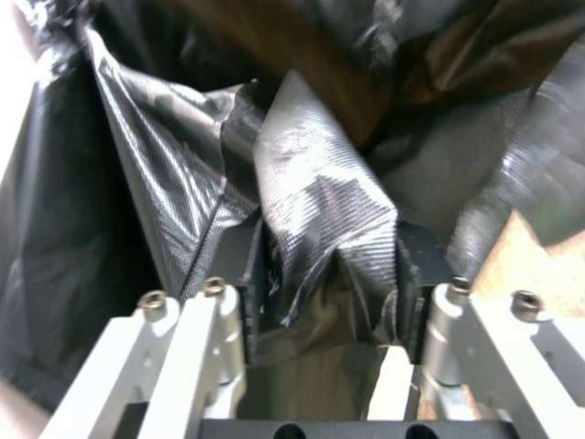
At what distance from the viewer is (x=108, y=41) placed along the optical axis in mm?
142

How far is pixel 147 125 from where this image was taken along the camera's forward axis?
132mm

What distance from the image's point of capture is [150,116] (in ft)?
0.43

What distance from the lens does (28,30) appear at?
162 millimetres

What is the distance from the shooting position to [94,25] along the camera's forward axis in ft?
0.48

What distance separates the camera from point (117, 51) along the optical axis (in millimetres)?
144

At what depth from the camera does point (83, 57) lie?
144mm

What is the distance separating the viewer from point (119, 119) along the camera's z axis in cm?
13.0
